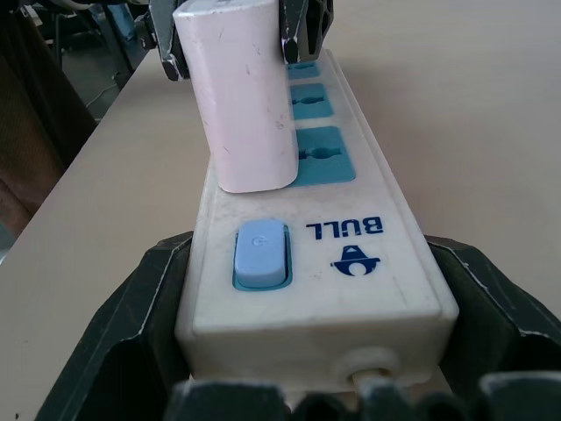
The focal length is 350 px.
The image puts pixel (290, 137) at a depth of 0.090 m.
The direct distance between pixel (250, 357) and pixel (223, 375) works out to 0.008 m.
Measured from the camera, pixel (250, 357) is 0.067 m away.
Pixel (287, 357) and pixel (318, 76) sit about 0.124 m from each other.
The depth of pixel (287, 357) is 0.068 m.
